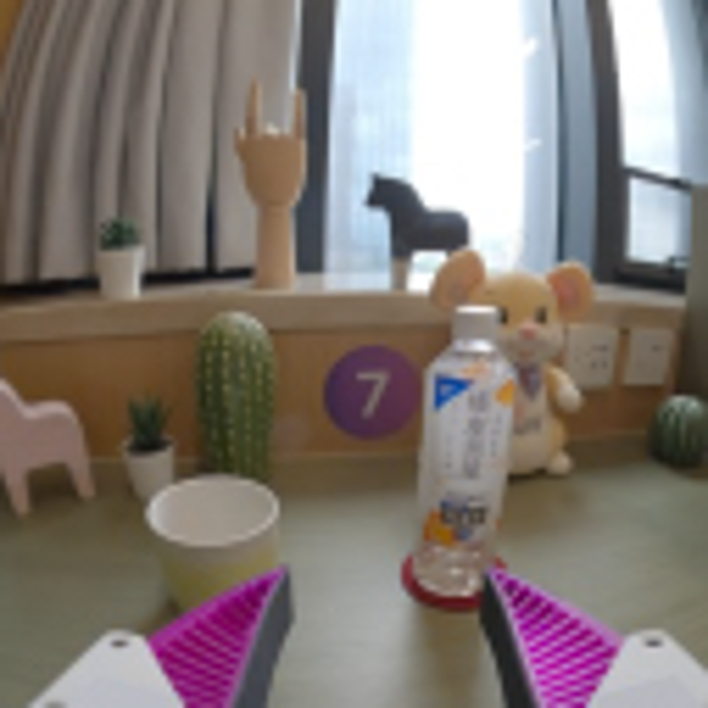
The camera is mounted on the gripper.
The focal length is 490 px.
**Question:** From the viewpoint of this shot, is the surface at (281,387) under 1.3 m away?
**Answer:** Yes

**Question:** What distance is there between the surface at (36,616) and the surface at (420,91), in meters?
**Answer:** 1.251

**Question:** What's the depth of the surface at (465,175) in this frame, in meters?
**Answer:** 1.166

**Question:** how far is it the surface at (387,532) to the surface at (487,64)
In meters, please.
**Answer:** 1.212

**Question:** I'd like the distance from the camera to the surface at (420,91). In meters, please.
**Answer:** 1.089

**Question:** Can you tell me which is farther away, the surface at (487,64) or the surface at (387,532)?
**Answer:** surface at (487,64)

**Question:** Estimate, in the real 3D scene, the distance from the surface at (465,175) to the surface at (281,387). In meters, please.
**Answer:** 0.854

